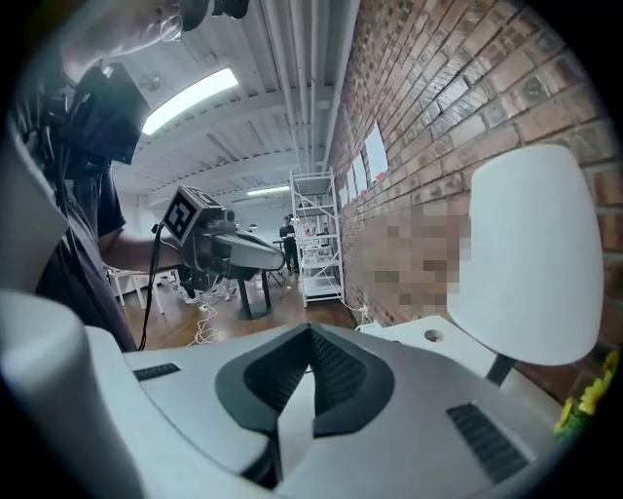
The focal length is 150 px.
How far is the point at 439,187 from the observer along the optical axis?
13.74 inches

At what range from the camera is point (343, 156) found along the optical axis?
1.40 metres

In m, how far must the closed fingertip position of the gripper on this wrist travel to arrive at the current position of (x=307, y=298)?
2.15

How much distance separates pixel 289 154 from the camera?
2942 mm

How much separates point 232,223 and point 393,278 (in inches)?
30.46

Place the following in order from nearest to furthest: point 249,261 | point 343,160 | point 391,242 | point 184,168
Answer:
1. point 249,261
2. point 391,242
3. point 343,160
4. point 184,168

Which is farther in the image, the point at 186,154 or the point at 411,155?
the point at 186,154

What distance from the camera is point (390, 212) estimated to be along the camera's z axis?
2.232 feet

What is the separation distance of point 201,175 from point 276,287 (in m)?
3.32

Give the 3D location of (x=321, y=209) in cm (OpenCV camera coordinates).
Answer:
(15.8, -53.3, 198.3)

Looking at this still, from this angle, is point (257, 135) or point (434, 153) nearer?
point (434, 153)

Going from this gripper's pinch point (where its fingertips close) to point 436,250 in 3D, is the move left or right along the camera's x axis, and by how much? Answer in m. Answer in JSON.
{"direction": "right", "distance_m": 0.427}

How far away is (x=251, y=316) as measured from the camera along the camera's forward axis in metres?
1.86

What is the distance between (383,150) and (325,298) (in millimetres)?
1935

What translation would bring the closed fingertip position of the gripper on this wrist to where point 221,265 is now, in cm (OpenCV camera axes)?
(-12.4, -2.6, 9.0)

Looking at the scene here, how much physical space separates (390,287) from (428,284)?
31.0 centimetres

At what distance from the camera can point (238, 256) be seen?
0.19 metres

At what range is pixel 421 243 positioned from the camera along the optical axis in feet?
1.55

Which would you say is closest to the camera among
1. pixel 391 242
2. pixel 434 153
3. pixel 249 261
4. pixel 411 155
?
pixel 249 261

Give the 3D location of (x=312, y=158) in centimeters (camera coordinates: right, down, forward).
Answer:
(5.4, -177.6, 265.5)

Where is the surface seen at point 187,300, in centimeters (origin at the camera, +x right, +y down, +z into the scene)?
(-242.4, 104.8, 230.1)

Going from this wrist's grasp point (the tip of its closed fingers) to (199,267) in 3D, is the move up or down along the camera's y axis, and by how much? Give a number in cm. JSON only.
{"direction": "up", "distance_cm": 2.5}

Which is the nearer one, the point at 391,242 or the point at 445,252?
the point at 445,252

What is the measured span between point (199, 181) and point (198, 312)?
3093mm

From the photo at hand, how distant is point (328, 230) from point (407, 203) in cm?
196.2

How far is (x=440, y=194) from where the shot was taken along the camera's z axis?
13.85 inches

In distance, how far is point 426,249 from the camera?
0.45m
